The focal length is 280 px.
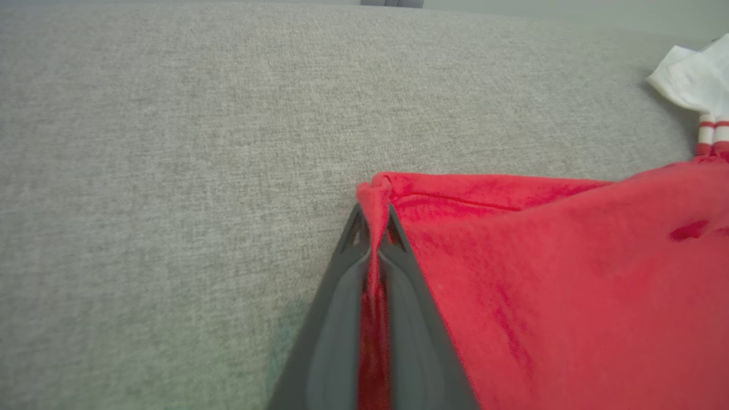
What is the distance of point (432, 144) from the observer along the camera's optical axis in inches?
4.68

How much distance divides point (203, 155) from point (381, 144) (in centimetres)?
6.7

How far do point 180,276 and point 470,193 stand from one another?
10.4cm

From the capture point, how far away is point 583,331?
0.090 metres

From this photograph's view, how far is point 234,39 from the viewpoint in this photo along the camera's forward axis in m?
0.135

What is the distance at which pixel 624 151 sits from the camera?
0.456ft

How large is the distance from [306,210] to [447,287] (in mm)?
53

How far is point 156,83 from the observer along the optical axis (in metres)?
0.113

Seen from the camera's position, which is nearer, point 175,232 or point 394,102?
point 175,232

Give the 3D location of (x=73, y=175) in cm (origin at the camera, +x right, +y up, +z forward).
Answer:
(-9.7, 0.7, 8.9)

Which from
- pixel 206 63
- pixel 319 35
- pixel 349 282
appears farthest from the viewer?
pixel 319 35

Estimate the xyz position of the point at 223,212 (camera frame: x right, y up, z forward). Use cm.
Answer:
(-4.6, -0.5, 9.1)

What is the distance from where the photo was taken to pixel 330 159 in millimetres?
106

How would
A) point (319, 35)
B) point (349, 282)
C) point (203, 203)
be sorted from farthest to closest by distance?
point (319, 35)
point (203, 203)
point (349, 282)

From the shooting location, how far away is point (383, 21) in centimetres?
16.5

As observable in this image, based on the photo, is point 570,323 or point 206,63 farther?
point 206,63

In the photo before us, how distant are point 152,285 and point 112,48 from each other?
0.114 metres

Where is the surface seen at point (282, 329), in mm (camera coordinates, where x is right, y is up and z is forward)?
(-23, -38, 78)

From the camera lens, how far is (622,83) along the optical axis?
0.175 meters

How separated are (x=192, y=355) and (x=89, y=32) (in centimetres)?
15.5

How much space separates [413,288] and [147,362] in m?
0.072

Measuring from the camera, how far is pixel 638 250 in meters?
0.108
